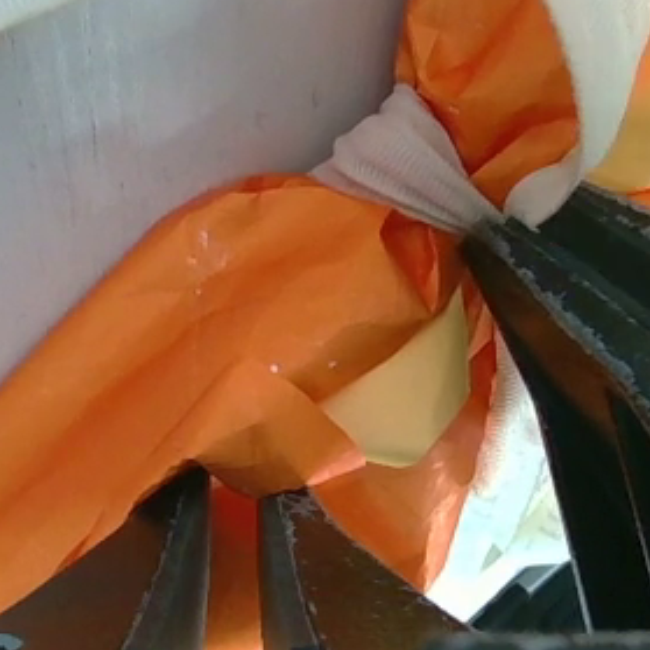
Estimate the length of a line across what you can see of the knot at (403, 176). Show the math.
Physical size ~ 2.3 cm
Edges: (356, 125), (454, 231)
Apparent size = sqrt((454 - 356)**2 + (231 - 125)**2) = 144 px
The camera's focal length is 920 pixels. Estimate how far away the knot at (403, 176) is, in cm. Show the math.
Distance from the camera = focal length * physical size / apparent size = 920 * 2.3 / 144 = 14.7 cm
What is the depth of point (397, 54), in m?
0.156
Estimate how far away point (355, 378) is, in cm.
13.4
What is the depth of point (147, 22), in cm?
11.8
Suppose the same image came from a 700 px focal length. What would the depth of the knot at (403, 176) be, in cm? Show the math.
Distance from the camera = focal length * physical size / apparent size = 700 * 2.3 / 144 = 11.2 cm
